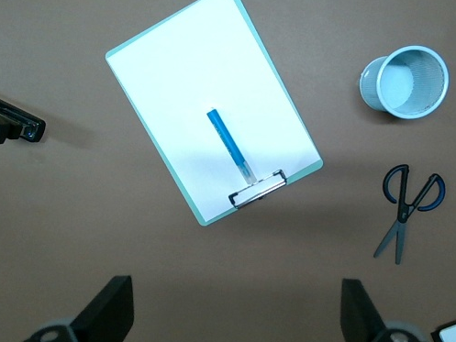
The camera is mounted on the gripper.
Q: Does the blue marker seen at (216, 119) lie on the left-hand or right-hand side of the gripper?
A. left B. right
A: A
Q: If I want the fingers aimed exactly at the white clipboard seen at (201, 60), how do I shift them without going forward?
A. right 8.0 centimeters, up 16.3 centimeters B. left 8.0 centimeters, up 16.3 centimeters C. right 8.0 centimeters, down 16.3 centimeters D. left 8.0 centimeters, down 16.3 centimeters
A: B
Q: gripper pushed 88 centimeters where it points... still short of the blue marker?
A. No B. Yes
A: A
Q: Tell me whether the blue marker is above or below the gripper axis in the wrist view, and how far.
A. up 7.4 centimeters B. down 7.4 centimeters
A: A
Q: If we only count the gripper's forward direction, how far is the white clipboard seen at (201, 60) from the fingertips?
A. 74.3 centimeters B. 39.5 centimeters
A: B
